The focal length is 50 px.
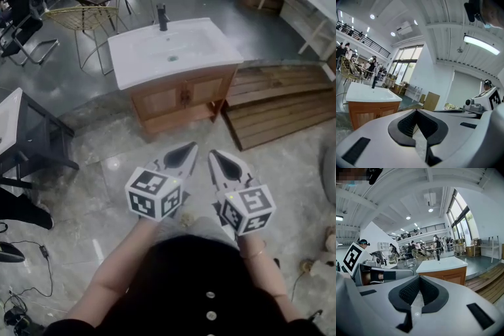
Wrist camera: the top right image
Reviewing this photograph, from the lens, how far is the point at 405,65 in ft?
12.666

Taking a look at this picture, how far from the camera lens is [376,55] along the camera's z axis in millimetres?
3569

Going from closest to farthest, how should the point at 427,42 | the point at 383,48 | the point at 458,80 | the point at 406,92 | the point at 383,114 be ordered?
1. the point at 383,114
2. the point at 427,42
3. the point at 458,80
4. the point at 406,92
5. the point at 383,48

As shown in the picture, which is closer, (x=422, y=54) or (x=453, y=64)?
(x=453, y=64)

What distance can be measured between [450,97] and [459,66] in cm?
162.5

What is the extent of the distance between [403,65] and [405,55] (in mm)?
1155

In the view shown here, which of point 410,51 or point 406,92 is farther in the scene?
point 410,51

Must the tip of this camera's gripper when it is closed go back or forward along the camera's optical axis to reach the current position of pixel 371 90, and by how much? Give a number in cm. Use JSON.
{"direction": "forward", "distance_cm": 32.1}

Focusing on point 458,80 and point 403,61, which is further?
point 403,61

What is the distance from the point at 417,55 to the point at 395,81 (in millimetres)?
2644

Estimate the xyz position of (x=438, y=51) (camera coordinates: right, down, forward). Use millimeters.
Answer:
(893, -1530, 2096)

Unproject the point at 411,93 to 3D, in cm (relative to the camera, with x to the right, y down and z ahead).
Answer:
(-48.4, 50.8, 271.6)

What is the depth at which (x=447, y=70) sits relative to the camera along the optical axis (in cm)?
243.3

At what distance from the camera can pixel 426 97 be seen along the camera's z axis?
8.294 feet

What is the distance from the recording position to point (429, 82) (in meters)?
2.642

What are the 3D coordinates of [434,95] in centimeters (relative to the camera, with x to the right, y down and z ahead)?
(71.5, 56.2, 240.9)

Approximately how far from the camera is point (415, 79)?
295.5 centimetres

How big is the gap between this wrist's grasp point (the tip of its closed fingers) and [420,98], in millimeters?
2597

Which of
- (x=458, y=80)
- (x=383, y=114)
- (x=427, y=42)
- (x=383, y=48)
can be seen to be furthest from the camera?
(x=383, y=48)

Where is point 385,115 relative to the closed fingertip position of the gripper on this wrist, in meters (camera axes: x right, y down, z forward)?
(-0.401, 0.322, 0.341)

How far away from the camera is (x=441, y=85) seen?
2.397 metres

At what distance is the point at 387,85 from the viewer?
7.648ft

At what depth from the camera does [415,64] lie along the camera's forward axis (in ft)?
10.460

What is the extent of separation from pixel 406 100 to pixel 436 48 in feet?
8.739

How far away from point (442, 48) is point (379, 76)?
5087 mm

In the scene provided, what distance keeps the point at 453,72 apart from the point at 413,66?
2.556 metres

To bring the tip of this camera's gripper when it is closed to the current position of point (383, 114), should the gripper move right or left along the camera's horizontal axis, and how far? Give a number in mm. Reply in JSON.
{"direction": "left", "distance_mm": 404}
